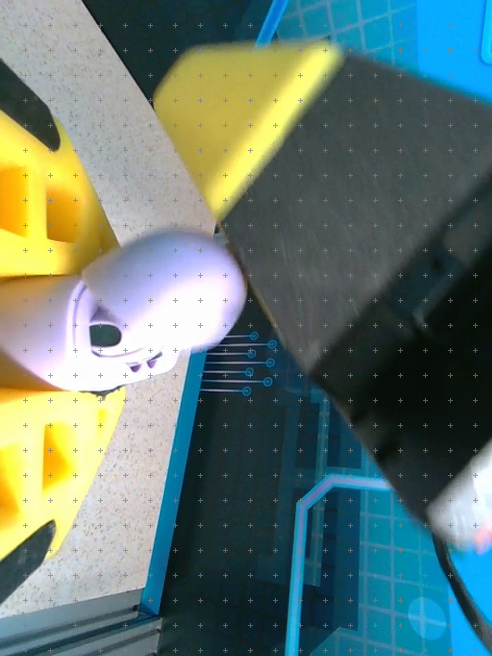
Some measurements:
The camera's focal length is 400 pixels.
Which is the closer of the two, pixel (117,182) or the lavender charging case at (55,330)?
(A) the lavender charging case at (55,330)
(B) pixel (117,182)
A
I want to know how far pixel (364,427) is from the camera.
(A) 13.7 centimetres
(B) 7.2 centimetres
B
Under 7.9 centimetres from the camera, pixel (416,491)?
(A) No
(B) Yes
B
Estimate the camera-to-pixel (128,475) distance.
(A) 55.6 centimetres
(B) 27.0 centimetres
A
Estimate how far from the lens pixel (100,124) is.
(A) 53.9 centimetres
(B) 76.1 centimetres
A
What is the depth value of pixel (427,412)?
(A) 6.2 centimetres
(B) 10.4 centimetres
A
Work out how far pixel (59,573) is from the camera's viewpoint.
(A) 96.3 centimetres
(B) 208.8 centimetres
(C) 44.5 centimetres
C
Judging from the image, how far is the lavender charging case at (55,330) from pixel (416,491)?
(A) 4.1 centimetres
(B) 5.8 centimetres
B
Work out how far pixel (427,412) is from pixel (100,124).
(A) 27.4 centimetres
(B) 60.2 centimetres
B
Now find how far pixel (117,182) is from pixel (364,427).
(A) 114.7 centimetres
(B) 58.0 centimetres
B
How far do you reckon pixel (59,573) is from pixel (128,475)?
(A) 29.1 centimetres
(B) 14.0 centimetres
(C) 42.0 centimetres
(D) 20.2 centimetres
B
